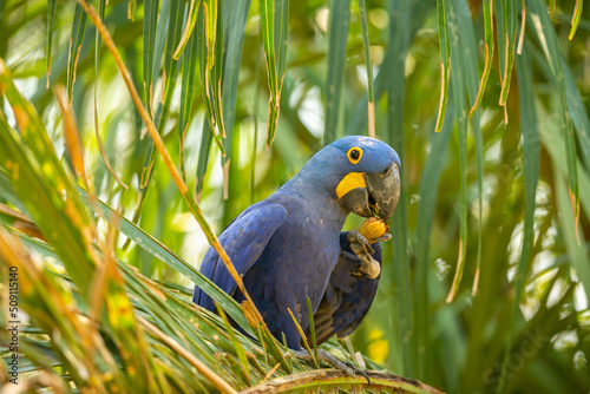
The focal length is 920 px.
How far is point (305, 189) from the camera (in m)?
1.253
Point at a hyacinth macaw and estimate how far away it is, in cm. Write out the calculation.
Position in the image: (313, 242)
Edge pixels: (263, 317), (379, 140)
Size in the image = sqrt((379 - 263)**2 + (317 - 140)**2) = 212 px
True size ~ 28.0 cm
Depth = focal length * true size / size in the image = 920 * 28.0 / 212 = 121.5 cm
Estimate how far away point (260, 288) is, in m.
1.224
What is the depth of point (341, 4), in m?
1.135
